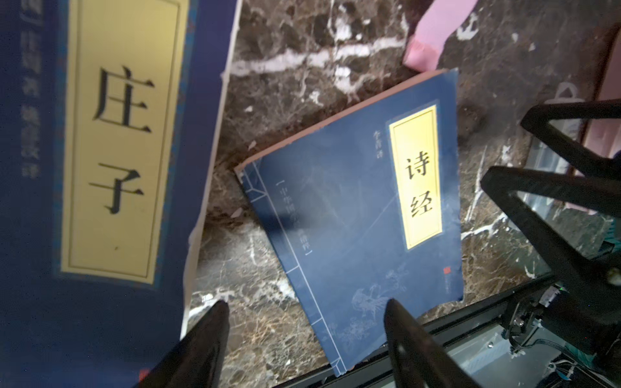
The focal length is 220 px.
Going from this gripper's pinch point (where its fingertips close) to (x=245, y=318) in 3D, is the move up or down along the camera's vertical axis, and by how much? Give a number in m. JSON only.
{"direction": "down", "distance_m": 0.028}

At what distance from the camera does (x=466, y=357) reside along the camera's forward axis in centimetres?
29.2

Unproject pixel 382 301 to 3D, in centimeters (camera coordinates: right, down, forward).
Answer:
(6.3, 8.6, 17.5)

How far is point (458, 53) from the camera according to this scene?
5.92 inches

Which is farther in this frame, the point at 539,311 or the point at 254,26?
the point at 539,311

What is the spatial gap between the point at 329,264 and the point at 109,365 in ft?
0.370

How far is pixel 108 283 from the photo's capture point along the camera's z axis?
0.265 feet

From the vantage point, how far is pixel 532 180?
114 millimetres

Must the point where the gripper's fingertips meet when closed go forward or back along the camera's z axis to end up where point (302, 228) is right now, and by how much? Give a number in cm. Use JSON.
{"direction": "forward", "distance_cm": 3.3}

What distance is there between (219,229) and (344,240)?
0.076 meters

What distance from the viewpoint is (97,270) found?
0.258ft

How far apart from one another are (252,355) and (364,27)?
0.665 feet

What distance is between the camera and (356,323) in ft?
0.562

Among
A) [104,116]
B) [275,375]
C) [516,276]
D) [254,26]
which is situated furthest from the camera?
[516,276]

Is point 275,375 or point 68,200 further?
point 275,375

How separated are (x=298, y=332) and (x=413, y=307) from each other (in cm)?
10.3

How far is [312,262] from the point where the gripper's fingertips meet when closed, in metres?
0.044

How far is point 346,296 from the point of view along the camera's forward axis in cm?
15.8

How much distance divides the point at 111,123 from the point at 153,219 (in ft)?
0.105

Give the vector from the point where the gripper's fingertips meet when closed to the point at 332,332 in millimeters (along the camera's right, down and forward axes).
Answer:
(22, 52, 70)

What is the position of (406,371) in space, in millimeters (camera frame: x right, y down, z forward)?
(37, 63, 79)

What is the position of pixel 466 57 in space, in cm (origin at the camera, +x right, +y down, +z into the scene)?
(11.5, -8.6, 15.4)

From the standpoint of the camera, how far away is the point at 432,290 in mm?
188

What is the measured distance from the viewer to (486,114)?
0.180 meters

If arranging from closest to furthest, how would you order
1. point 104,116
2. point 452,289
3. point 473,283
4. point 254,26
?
point 104,116
point 254,26
point 452,289
point 473,283

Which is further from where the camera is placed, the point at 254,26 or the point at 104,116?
the point at 254,26

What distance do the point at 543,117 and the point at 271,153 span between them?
8.38 inches
